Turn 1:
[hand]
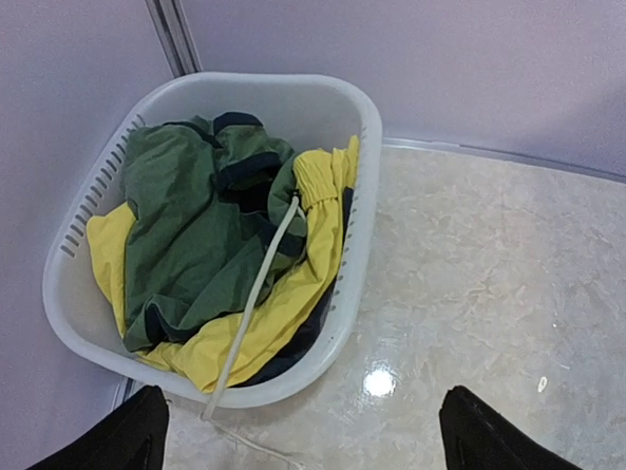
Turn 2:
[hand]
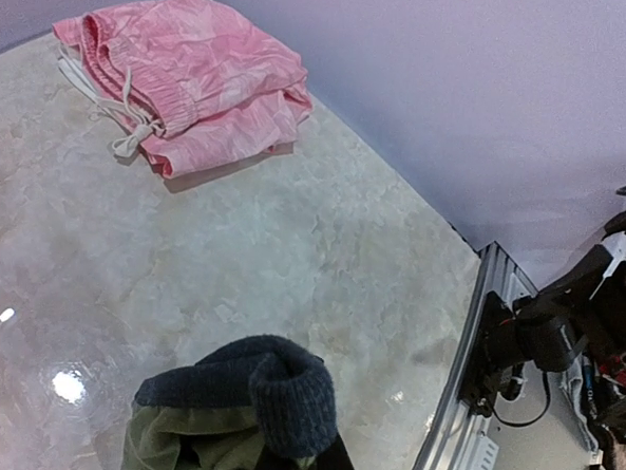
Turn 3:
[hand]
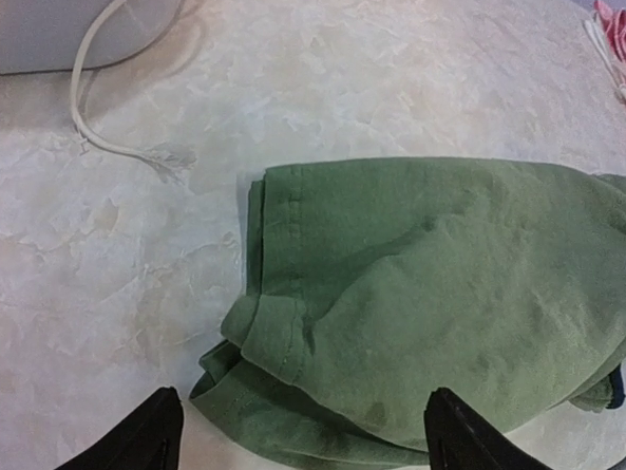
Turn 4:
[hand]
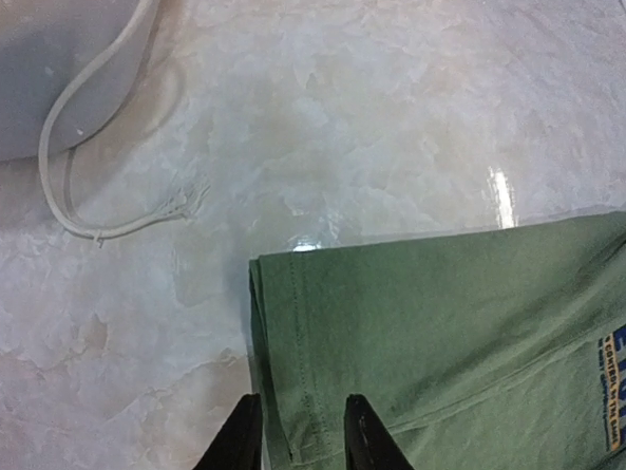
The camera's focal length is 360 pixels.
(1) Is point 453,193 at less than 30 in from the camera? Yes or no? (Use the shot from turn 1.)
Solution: Yes.
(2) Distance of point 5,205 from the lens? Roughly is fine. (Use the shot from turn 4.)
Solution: 7 in.
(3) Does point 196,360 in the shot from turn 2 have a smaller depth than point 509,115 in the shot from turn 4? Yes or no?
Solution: No.
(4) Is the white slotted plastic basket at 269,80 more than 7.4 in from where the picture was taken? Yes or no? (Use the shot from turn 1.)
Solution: Yes.
